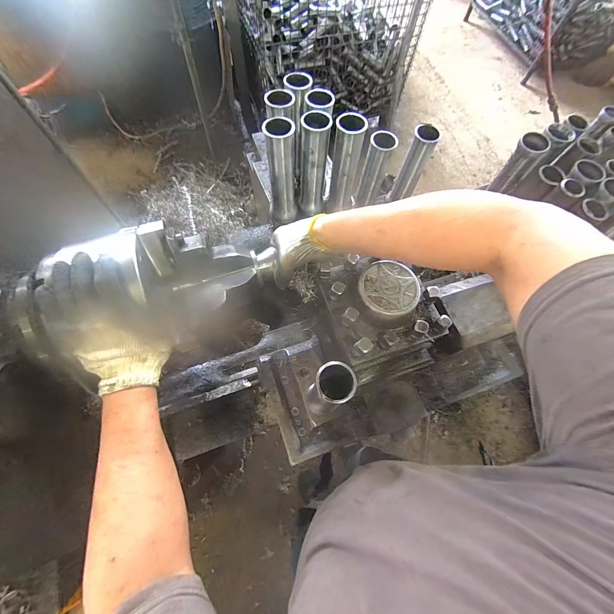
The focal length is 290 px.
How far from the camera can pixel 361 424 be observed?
1.676 feet

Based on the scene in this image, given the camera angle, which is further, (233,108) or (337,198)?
(233,108)

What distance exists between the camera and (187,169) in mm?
1634

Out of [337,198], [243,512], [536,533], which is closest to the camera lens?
[536,533]

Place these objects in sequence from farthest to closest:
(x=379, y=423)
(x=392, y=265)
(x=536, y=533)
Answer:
(x=379, y=423) > (x=392, y=265) > (x=536, y=533)

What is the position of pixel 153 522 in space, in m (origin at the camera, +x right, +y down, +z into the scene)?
(-0.150, 0.210, 0.281)

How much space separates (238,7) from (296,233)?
190.7 centimetres

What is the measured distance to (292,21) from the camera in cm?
153.7

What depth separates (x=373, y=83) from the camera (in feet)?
5.739

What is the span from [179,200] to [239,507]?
1247 millimetres

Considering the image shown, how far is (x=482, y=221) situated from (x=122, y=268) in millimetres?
398

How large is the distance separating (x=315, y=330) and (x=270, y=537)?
1080 mm

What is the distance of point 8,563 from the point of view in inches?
11.81

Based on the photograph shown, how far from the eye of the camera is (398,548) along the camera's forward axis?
0.243m

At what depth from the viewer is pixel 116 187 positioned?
5.820 feet

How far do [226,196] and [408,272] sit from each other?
3.965ft

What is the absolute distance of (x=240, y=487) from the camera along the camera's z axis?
121.2 cm

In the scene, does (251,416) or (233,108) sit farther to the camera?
(233,108)

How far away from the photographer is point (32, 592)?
355 mm

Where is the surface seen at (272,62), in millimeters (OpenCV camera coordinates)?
(-189, -1330, 1569)

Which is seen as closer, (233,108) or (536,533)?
(536,533)

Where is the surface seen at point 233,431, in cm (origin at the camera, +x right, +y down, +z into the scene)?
(-15.3, 25.9, 60.1)

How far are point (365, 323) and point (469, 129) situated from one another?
2.305 m
